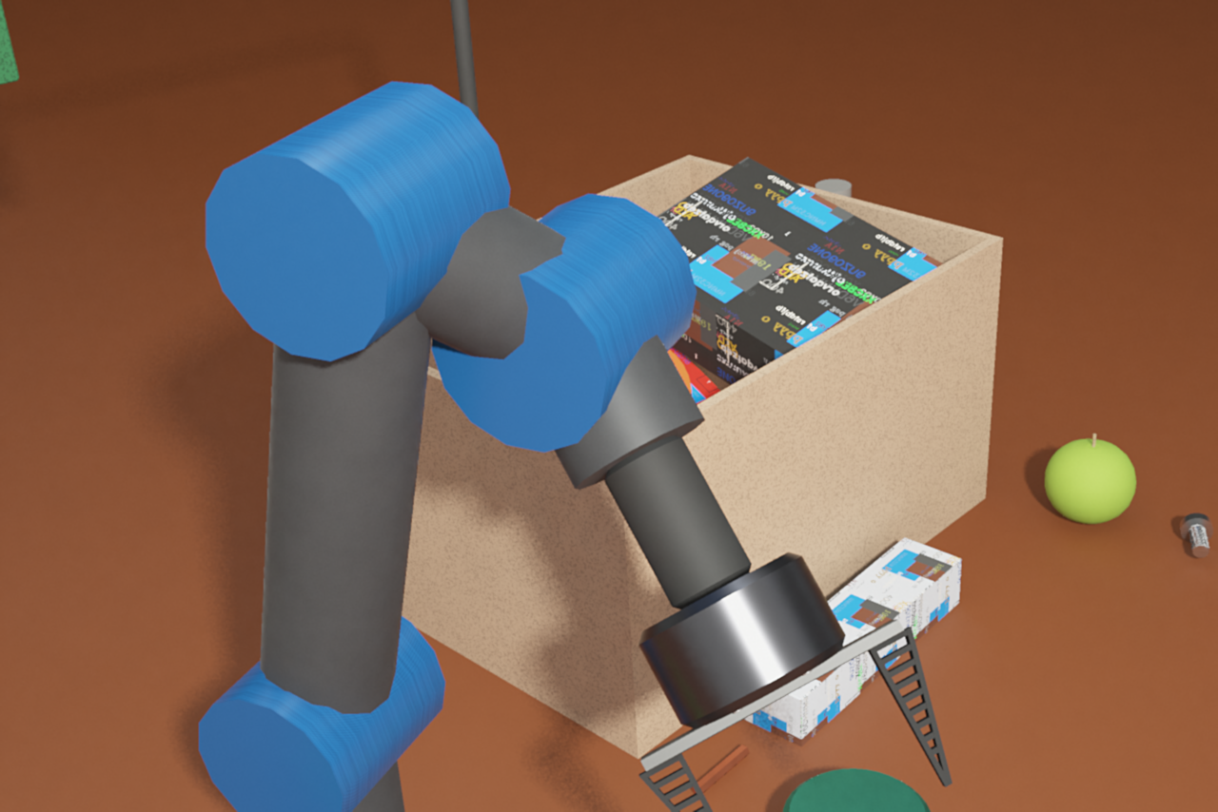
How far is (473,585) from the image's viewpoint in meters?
1.08

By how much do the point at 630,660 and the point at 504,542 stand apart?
0.12 metres

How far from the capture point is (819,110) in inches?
83.25

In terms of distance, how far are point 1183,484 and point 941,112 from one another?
925 millimetres

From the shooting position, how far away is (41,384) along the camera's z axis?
5.021 feet

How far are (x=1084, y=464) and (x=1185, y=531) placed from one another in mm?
89

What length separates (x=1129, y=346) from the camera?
1479 mm

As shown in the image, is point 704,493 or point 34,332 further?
point 34,332

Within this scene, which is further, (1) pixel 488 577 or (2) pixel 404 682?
(1) pixel 488 577

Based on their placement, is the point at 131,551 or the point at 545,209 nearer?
the point at 131,551

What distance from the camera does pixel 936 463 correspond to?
1.19 m

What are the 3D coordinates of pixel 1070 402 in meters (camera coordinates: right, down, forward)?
(0.398, -0.003, 1.393)

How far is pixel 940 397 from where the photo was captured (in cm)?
116.5

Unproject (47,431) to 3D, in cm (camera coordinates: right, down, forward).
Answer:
(-50.3, 2.3, 144.7)

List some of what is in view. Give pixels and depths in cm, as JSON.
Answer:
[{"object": "bolt", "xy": [1197, 532], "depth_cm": 117.8}]

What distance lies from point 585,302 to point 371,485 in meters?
0.12

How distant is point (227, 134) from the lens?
7.084ft

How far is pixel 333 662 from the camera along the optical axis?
760 mm
